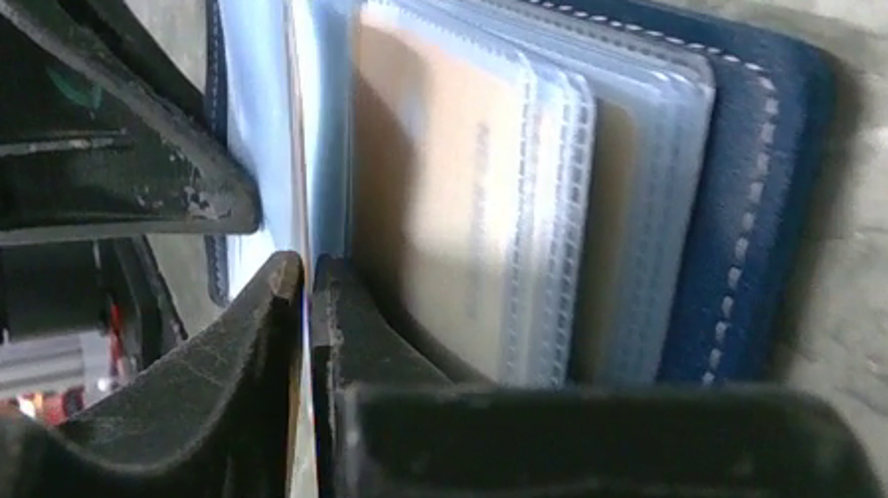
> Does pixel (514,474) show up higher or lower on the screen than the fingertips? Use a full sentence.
In the 2D image, pixel (514,474) appears lower than the fingertips.
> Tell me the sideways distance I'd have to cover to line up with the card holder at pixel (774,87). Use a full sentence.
Measured left/right from the fingertips, the card holder at pixel (774,87) sits 1.7 in to the right.
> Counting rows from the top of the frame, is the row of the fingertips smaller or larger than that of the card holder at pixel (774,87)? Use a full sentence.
The row number is larger for the fingertips.
